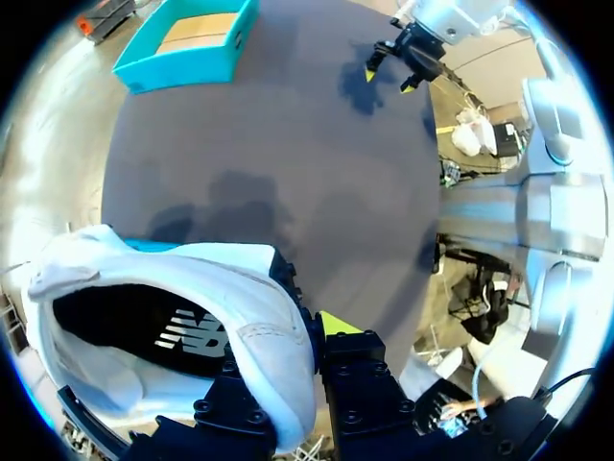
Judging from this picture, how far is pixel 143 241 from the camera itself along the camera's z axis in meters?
0.36

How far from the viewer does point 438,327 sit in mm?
1674

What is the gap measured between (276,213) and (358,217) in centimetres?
19.4

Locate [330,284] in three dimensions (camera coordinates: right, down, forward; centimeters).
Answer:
(6.1, 12.0, 47.9)

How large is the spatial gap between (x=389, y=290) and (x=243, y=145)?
52.9 cm

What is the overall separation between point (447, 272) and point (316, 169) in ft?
6.07

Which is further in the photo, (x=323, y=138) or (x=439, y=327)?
(x=439, y=327)

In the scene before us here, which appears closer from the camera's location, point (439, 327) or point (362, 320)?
point (362, 320)

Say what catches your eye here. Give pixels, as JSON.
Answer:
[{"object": "shoe", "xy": [181, 298]}]

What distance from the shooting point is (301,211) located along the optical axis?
44.5 centimetres

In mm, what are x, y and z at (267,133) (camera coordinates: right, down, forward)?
(-86, -228, 408)

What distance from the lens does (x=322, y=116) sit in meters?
0.43

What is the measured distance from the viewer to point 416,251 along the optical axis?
53.2 cm

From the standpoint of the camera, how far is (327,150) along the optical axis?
1.456ft

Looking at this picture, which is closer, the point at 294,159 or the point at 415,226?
the point at 294,159

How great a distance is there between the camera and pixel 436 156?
0.52 meters

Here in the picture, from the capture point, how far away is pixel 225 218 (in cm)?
40.9

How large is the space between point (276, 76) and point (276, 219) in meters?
0.37
